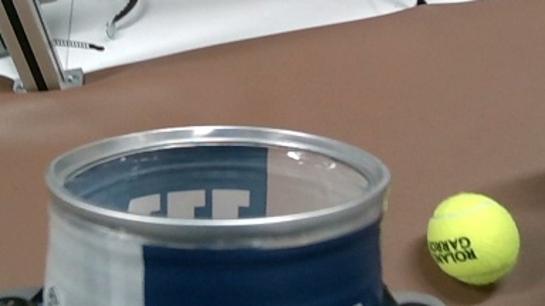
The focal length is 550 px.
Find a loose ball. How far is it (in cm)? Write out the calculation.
Pixel: (473, 237)
Edges: (454, 278), (493, 200)
Span in the image = √((493 - 454)² + (278 - 200)²) = 87 px
True span ≈ 6.7 cm
Depth = focal length · true span / span in the image = 550 · 6.7 / 87 = 42.4 cm
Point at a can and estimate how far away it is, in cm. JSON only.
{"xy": [215, 279], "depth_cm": 8.6}
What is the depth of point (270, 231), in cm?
8.8
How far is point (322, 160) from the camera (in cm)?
14.8
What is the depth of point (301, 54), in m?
0.67
